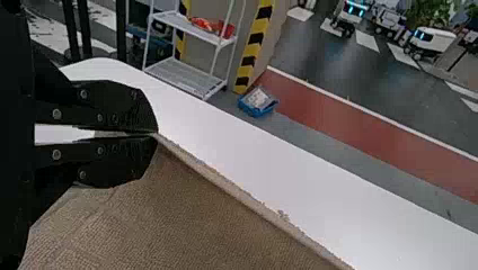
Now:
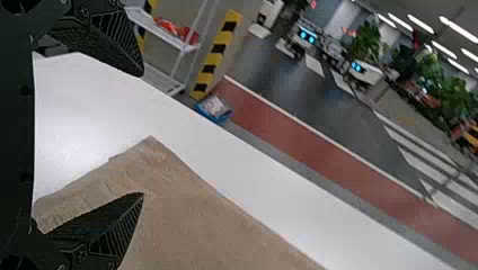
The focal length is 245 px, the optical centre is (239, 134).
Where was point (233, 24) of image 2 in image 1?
[269, 10]
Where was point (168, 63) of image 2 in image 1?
[206, 61]
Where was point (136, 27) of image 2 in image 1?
[175, 31]
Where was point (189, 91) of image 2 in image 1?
[232, 86]
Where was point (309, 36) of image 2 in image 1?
[358, 10]
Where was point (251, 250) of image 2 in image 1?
out of view
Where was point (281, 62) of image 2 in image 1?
[328, 43]
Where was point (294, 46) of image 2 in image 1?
[341, 23]
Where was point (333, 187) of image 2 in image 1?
[401, 175]
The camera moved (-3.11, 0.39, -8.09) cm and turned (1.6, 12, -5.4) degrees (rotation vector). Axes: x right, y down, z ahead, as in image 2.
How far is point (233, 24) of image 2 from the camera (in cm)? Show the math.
Match in image 1: (269, 10)
Lens distortion: small
With the camera's turn undone = (269, 10) rotated by (-1.6, -12, 5.4) degrees = (228, 20)
Disparity in x = 228 - 233 = -5 px, too small to triangulate
Depth by eye ≈ 184.7 cm
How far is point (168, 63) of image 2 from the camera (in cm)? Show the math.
Match in image 1: (206, 61)
Lens distortion: small
With the camera's turn undone = (206, 61) rotated by (-1.6, -12, 5.4) degrees = (159, 60)
Disparity in x = 159 - 168 = -9 px, too small to triangulate
Depth by eye ≈ 206.9 cm
